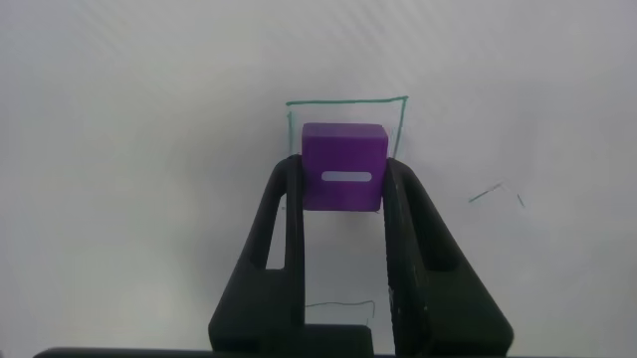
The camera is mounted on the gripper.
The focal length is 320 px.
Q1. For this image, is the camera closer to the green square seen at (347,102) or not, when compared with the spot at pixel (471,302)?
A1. nope

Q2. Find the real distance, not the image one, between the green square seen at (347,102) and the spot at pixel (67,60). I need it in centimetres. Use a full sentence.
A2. Going straight from the green square seen at (347,102) to the spot at pixel (67,60) covers 10.3 cm.

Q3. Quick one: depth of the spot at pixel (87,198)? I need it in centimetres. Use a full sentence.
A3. The z-distance from the camera to the spot at pixel (87,198) is 14.2 cm.

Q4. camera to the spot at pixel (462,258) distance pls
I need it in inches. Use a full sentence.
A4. In this image, the depth of the spot at pixel (462,258) is roughly 3.2 in.

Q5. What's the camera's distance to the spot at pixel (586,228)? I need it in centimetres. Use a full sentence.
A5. The spot at pixel (586,228) sits 15.6 cm from the camera.

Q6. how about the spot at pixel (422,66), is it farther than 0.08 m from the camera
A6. yep

